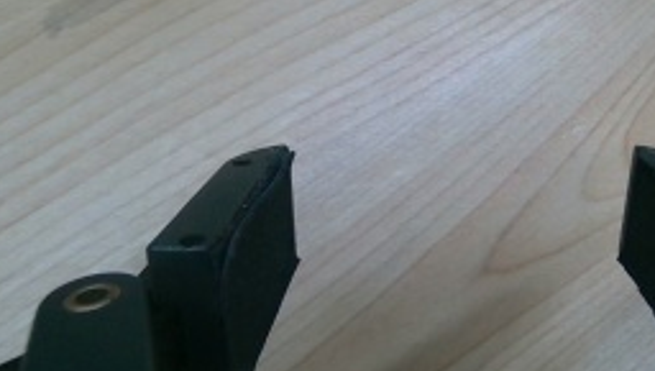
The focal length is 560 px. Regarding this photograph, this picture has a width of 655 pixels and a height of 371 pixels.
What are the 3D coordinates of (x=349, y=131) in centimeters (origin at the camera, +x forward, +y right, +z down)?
(14.0, 0.6, -1.4)

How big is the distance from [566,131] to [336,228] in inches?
2.48

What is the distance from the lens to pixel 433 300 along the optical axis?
124 mm

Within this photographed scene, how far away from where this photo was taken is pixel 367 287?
0.415 ft

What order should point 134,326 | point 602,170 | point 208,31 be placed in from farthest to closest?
point 208,31
point 602,170
point 134,326

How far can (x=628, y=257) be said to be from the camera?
94mm

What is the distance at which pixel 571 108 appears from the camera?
0.446ft

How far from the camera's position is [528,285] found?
12.2 cm

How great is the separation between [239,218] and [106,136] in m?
0.082

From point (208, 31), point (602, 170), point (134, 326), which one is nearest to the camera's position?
point (134, 326)

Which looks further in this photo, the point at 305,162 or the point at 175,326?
the point at 305,162

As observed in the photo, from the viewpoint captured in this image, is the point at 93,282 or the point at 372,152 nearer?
the point at 93,282

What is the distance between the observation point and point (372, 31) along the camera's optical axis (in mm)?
150

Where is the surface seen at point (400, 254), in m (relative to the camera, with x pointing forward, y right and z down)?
(0.128, 0.017, 0.016)

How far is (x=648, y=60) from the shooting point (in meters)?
0.139

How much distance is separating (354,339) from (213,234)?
60 mm

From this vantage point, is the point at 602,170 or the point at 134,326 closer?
the point at 134,326

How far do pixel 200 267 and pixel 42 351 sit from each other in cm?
1.8

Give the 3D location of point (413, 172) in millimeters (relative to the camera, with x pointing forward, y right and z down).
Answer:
(135, 21, -3)

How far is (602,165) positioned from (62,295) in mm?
117

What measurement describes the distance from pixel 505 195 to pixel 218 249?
8.1 cm

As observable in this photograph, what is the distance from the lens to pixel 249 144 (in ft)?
0.465

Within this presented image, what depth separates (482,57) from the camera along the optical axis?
14.4 cm
